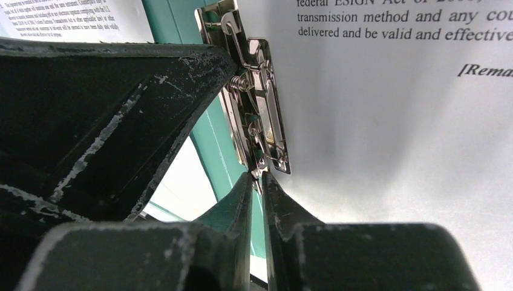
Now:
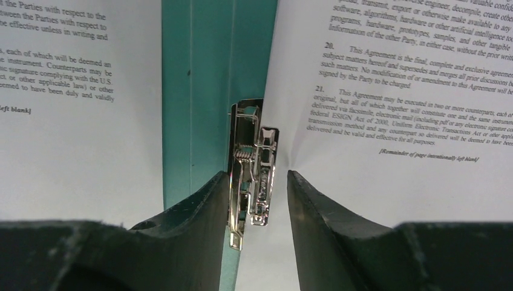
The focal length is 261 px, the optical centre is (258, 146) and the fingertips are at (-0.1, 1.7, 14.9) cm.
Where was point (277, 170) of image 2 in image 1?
[282, 99]
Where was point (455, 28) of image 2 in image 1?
out of view
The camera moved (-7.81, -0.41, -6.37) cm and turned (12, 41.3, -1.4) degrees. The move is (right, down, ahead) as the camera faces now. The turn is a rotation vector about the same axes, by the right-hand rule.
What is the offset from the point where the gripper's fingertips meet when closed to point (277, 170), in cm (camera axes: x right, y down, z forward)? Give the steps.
Match in image 1: (282, 99)
Lens distortion: small
Without the rotation = (282, 99) rotated by (-12, -41.3, 1.4) degrees = (70, 151)
Shift in x = 70 − 277 = -207 px
Pixels from centre = 70 − 258 = -188 px
Depth = (focal length × move right − pixels from centre × move ahead) / shift = (261 × (-7.81) − (-188) × (-6.37)) / (-207) = (-2038.41 − 1197.56) / (-207) = -3235.97 / (-207) = 15.6 cm
Right of the camera = (x − centre x) × depth / focal length = (277 − 258) × 15.6 / 261 = 1.1 cm
Down from the camera = (y − centre y) × depth / focal length = (170 − 146) × 15.6 / 261 = 1.4 cm
From the fingertips = (right, down, depth) − fingertips = (1.1, 1.4, 15.6) − (-0.1, 1.7, 14.9) = (1.2, -0.3, 0.7) cm
Between the fingers? maybe
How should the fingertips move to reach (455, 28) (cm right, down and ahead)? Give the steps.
Match in image 1: out of view, so can't triangulate
Depth ≈ 13.0 cm
Right of the camera ≈ 10.0 cm
Down from the camera ≈ -6.0 cm
From the fingertips = (right, down, depth) − fingertips = (10.0, -6.0, 13.0) − (-0.1, 1.7, 14.9) = (10.1, -7.7, -1.9) cm
Between the fingers? no
